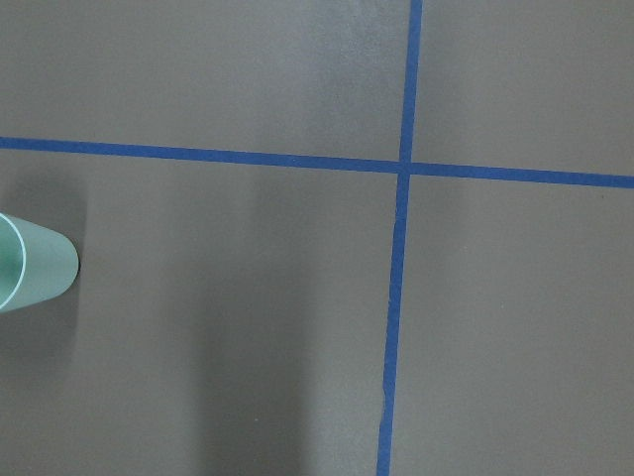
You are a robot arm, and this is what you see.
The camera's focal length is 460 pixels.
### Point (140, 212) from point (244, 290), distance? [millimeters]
111

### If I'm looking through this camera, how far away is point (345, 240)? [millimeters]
381

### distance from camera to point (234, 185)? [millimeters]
387

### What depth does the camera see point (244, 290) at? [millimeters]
381

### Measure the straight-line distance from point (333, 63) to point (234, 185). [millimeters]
134

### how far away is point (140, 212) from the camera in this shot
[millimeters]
389

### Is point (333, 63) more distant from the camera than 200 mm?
yes

